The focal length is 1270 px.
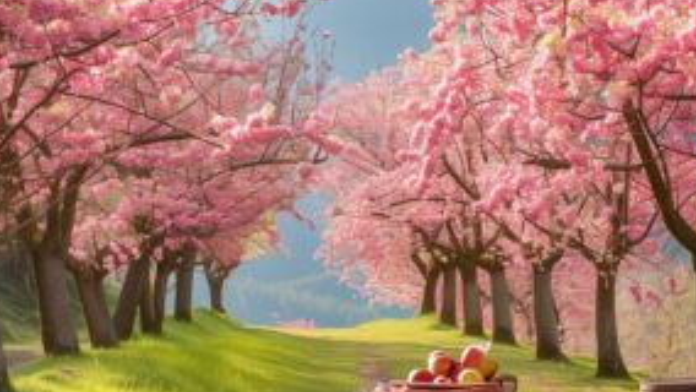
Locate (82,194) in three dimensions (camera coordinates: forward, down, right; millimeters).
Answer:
(22888, -22, -4761)

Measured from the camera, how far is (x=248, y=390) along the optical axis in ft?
65.5

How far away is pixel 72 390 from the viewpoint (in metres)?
13.4

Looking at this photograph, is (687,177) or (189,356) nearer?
(189,356)

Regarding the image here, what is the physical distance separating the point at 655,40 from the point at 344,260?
41.9 meters

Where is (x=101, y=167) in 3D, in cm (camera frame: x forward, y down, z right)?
(1850, -41, -357)

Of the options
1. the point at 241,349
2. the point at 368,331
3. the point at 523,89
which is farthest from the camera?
the point at 368,331

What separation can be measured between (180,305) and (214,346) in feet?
31.1

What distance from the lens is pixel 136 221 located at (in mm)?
23784

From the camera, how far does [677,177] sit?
2554cm

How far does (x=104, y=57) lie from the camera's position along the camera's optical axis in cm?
1132

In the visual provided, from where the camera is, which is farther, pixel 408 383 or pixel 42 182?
pixel 42 182

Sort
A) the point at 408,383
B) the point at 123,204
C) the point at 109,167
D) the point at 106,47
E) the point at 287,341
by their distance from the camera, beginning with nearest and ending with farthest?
the point at 408,383 < the point at 106,47 < the point at 109,167 < the point at 123,204 < the point at 287,341

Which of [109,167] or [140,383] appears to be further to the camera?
[109,167]

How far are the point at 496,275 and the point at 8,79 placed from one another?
21.1m

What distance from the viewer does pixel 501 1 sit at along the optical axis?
1472cm

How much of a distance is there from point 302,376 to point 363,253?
2502 centimetres

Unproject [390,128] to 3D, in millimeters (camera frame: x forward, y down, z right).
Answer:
(43696, -2325, 1486)

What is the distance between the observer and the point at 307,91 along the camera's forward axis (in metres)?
25.3

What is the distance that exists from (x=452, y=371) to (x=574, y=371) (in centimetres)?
2109

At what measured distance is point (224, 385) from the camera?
62.7 ft

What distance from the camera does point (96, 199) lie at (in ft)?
80.2

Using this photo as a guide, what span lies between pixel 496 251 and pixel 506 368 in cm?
824
